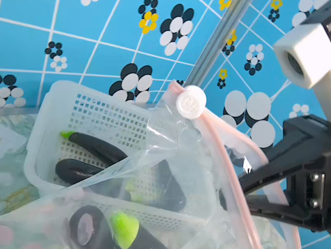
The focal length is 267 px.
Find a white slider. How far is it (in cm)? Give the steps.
Location: (190, 101)
Edge pixels: (181, 114), (202, 91)
Apparent span = √((202 − 181)² + (114 − 91)²) = 31 px
Physical span ≈ 1.7 cm
Depth = focal length × physical span ÷ apparent span = 267 × 1.7 ÷ 31 = 14.6 cm
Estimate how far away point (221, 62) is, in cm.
89.8
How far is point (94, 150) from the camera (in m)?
0.58
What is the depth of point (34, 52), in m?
0.54
